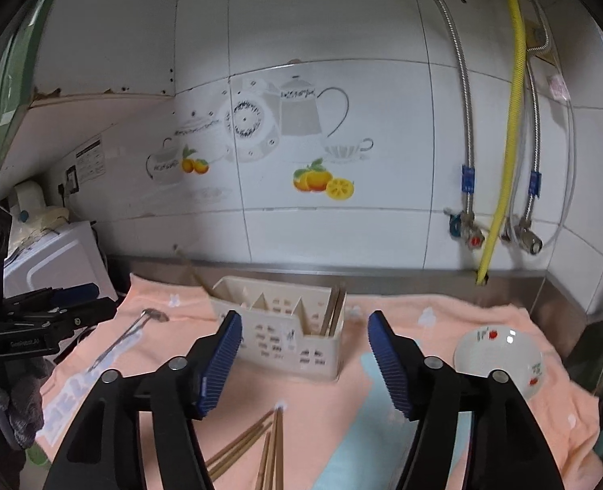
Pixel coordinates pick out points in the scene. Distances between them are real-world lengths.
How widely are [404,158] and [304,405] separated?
40.1 cm

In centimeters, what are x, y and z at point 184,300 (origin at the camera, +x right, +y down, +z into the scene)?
(-27.3, 12.8, 52.1)

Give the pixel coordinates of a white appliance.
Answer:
[54,260]

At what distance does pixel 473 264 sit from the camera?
384 millimetres

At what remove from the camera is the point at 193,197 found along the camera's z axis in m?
0.456

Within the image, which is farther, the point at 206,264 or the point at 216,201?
the point at 206,264

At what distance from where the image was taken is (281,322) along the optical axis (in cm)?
30.1

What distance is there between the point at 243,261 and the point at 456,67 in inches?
20.94

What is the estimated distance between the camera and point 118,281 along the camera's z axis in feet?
1.947

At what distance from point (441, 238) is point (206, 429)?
48.6 centimetres

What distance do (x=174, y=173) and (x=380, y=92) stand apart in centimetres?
40.6

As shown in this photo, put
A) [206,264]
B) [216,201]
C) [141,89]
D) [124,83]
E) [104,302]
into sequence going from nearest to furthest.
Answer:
[104,302], [124,83], [141,89], [216,201], [206,264]

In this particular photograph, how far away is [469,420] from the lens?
0.736ft

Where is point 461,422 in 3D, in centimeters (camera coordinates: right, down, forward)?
(22.7, 24.9, 22.8)

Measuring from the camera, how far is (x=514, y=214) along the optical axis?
31.0 cm

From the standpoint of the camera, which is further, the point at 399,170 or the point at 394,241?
the point at 394,241

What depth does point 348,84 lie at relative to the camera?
317 millimetres

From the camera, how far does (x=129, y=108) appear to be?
342 millimetres
